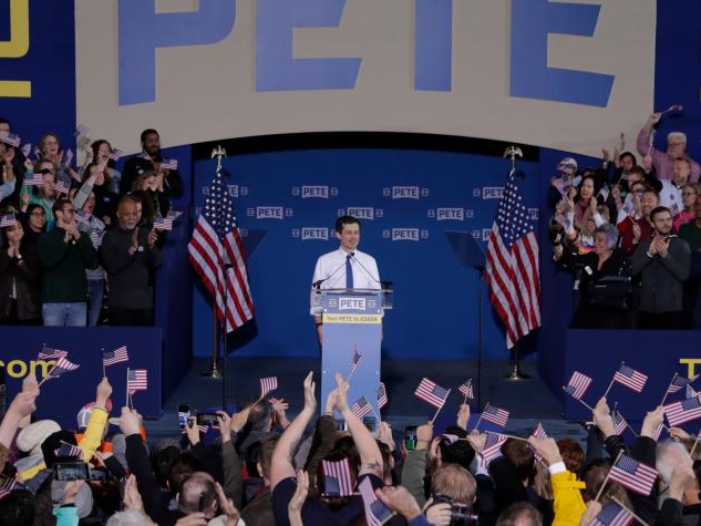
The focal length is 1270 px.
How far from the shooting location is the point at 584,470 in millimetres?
6577

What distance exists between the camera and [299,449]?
777cm

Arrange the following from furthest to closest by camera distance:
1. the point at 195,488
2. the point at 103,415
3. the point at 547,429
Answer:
the point at 547,429
the point at 103,415
the point at 195,488

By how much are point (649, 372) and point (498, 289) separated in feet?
9.22

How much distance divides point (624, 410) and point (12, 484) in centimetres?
731

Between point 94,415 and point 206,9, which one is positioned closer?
point 94,415

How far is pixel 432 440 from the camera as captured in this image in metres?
7.68

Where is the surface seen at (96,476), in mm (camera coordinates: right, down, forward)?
(-1445, 1218, 7268)

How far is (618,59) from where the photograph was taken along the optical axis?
1554cm

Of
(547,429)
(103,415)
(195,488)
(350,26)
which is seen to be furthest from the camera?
(350,26)

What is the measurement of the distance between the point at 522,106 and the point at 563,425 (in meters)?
4.86

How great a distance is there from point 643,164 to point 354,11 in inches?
156

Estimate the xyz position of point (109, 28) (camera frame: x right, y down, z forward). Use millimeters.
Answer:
(-2961, -2880, 15636)

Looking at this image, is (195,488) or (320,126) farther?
(320,126)

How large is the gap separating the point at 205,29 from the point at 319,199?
257 cm

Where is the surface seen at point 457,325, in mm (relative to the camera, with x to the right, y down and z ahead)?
(1386, 800, 16391)

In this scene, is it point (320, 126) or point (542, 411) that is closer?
point (542, 411)

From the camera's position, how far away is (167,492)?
254 inches

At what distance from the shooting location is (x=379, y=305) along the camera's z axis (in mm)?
10857

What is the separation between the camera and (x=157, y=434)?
11827mm

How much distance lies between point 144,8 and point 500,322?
5.92 m

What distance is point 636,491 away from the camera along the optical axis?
236 inches

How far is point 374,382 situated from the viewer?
10.9 metres
